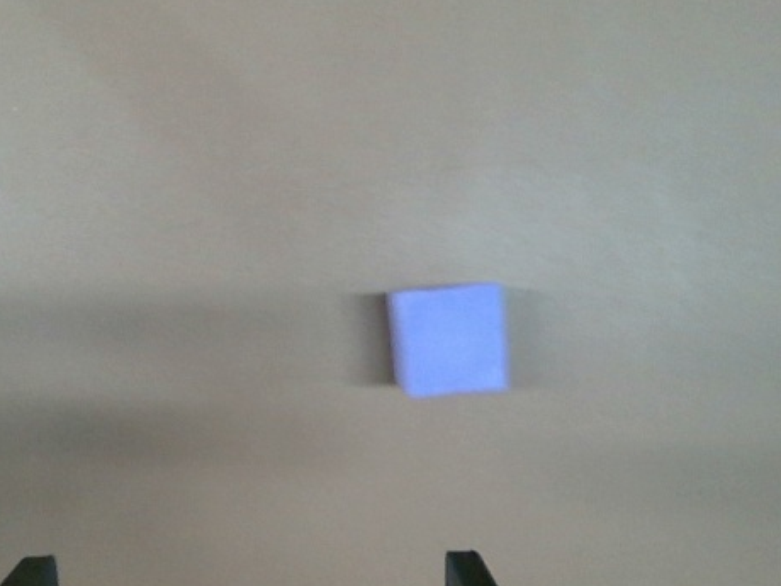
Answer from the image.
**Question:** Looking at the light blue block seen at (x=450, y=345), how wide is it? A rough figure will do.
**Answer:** About 6 cm.

